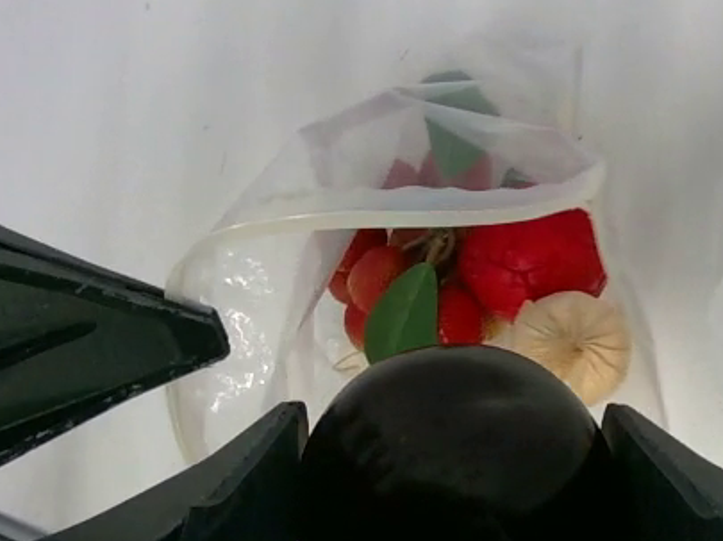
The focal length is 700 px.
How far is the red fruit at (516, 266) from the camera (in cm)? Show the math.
Real span ~ 6.0 cm
Edges: (462, 282), (596, 244)
Span in pixels = sqrt((596 - 462)**2 + (282 - 244)**2) = 139 px
Depth = focal length * real span / span in pixels = 700 * 6.0 / 139 = 30.2 cm
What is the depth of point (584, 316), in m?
0.28
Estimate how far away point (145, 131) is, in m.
0.52
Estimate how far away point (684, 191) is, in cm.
36.9
